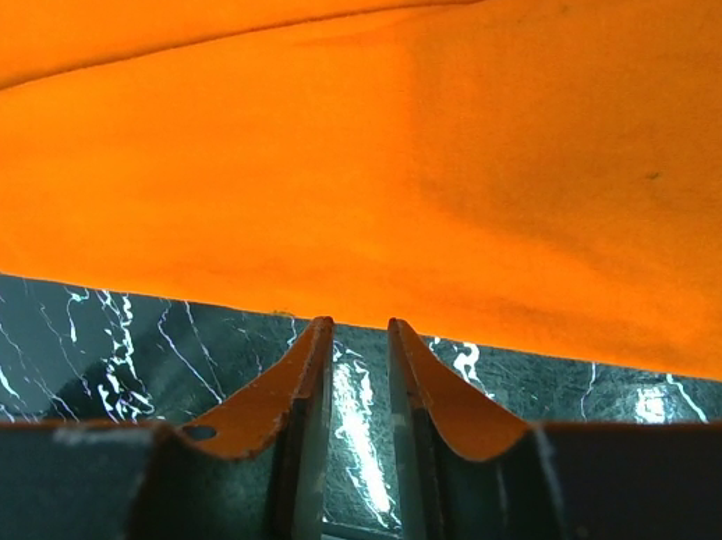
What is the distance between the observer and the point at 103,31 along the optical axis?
200 mm

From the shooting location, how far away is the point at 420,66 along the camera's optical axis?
0.525ft

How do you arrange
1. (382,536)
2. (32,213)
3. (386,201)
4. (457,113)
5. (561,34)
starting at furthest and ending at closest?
(382,536) → (32,213) → (386,201) → (457,113) → (561,34)

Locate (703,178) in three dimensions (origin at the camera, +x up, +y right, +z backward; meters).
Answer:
(0.025, 0.092, -0.144)

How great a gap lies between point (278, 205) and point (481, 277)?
0.261 feet

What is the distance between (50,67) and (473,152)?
17.6 cm

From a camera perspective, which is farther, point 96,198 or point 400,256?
point 96,198

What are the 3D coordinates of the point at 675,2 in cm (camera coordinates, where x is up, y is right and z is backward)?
(6.5, 7.6, -12.8)

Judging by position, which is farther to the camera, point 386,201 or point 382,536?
point 382,536

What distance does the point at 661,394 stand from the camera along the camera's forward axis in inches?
7.24

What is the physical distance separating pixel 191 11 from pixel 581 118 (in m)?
0.13

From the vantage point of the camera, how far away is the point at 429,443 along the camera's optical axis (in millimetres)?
85

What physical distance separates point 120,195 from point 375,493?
18.7cm

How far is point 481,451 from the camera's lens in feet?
0.21

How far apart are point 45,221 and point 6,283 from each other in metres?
0.08

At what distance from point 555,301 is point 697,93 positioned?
2.87 inches

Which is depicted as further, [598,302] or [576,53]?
[598,302]

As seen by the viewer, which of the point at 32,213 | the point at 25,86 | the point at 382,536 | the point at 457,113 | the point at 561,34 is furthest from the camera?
the point at 382,536

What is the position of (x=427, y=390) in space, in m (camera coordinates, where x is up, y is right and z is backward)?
(-0.021, 0.012, -0.095)

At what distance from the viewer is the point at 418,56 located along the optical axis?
15.9cm

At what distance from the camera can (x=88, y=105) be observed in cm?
21.8

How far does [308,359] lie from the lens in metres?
0.11

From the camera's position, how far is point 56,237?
269 millimetres
